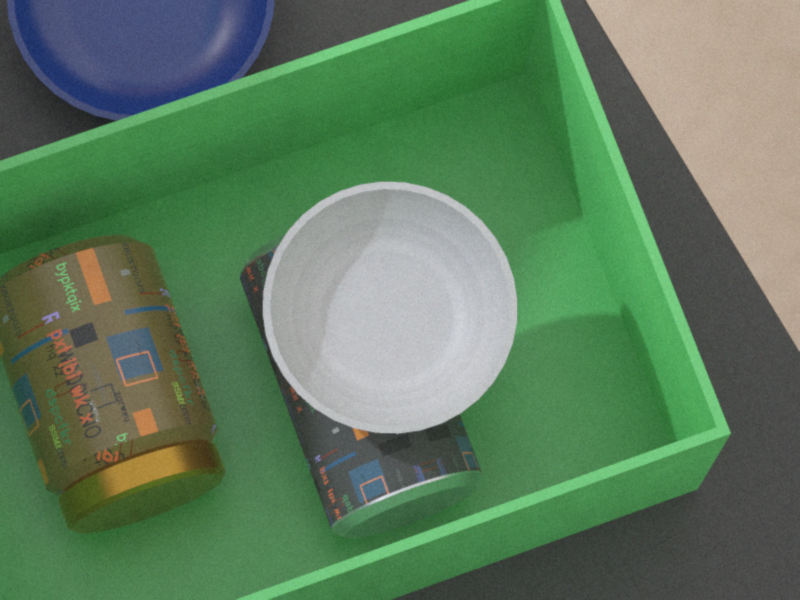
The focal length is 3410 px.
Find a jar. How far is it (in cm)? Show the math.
Position in the image: (106, 383)
Endpoints: (58, 247), (152, 516)
Size in the image = √((152 − 58)² + (516 − 247)²) = 285 px
Physical size ≈ 12.0 cm
Distance from the camera = focal length × physical size / size in the image = 3410 × 12.0 / 285 = 143.6 cm
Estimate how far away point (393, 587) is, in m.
1.397
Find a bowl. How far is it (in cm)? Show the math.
Position in the image: (390, 307)
Endpoints: (263, 307), (516, 307)
Size in the image = 516 − 263 = 253 px
Physical size ≈ 10.1 cm
Distance from the camera = focal length × physical size / size in the image = 3410 × 10.1 / 253 = 136.1 cm
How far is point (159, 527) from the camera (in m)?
1.430
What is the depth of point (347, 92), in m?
1.411
